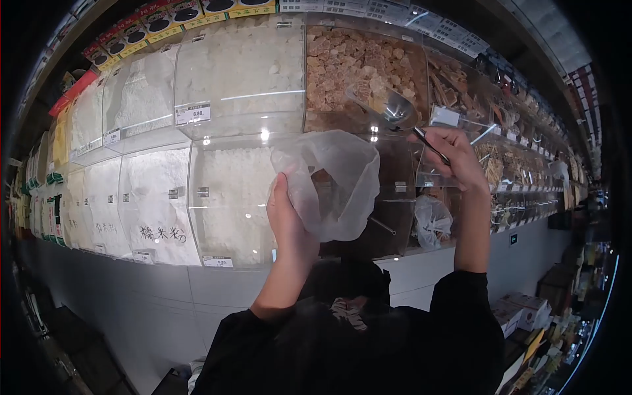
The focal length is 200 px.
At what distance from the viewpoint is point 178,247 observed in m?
0.533

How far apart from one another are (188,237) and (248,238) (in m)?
0.196

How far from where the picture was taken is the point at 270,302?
0.310 meters

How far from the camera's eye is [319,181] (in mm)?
533

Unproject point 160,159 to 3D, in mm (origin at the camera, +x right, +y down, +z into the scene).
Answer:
(-503, -140, 517)

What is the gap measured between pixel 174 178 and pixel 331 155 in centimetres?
48.9

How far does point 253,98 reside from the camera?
449 mm

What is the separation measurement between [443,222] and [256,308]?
71.6cm

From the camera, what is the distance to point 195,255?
1.798 ft

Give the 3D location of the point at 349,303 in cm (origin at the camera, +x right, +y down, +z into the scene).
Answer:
(6.9, 19.5, 35.4)

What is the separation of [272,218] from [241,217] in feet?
1.237

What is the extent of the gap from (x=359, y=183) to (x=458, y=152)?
189mm

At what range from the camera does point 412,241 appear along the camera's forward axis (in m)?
0.762

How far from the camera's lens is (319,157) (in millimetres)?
410

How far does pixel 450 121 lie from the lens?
17.99 inches

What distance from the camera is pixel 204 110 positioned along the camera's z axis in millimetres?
398

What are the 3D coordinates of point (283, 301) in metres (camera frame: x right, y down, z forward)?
(-0.050, 0.164, 0.306)
